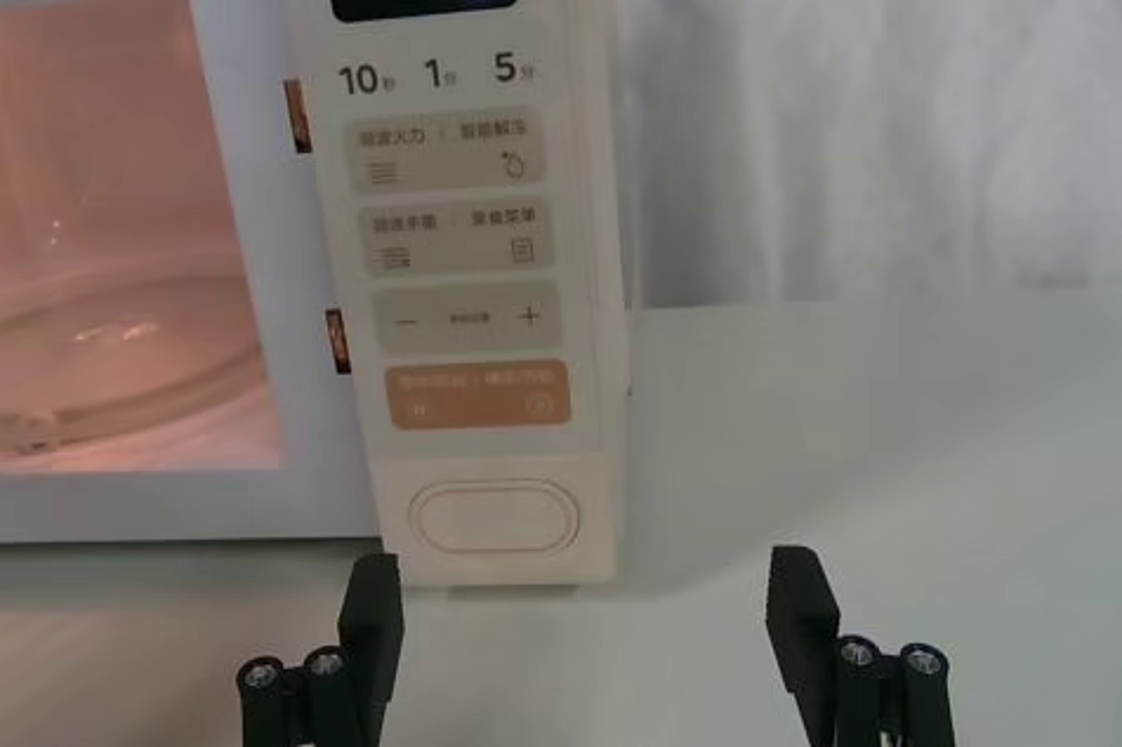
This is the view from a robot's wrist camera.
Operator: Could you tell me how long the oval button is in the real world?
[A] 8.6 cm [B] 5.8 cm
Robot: B
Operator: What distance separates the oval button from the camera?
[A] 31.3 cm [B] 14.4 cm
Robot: A
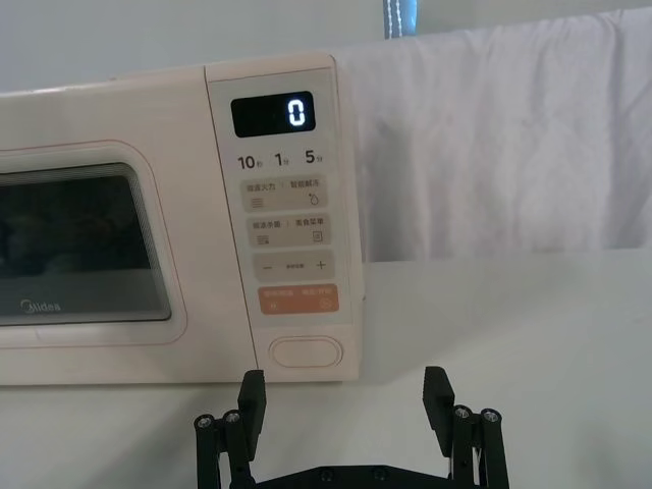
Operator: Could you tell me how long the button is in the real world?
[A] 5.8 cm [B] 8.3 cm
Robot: A
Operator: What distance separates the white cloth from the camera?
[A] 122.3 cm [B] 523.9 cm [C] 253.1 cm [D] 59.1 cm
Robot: D
